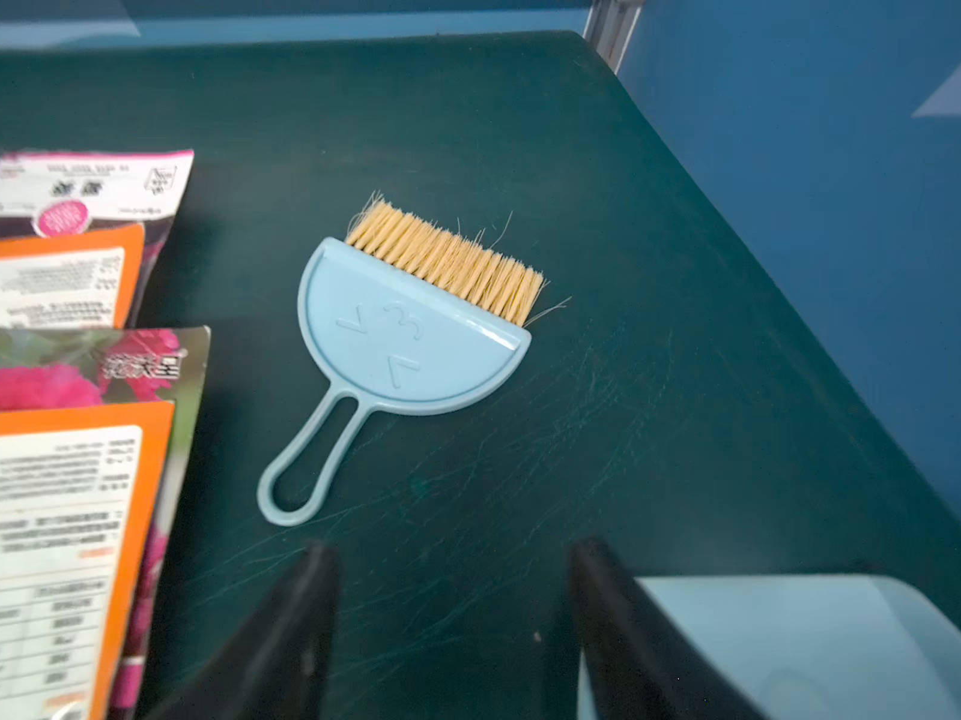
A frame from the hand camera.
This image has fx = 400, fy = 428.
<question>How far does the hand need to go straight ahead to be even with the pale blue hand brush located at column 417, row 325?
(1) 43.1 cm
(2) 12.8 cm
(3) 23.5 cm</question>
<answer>(2) 12.8 cm</answer>
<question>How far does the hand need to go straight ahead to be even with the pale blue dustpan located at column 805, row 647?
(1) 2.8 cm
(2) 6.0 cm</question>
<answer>(1) 2.8 cm</answer>
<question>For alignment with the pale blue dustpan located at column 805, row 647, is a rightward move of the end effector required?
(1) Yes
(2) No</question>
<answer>(1) Yes</answer>
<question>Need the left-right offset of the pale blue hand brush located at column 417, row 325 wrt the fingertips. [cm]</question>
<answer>1.9 cm to the left.</answer>
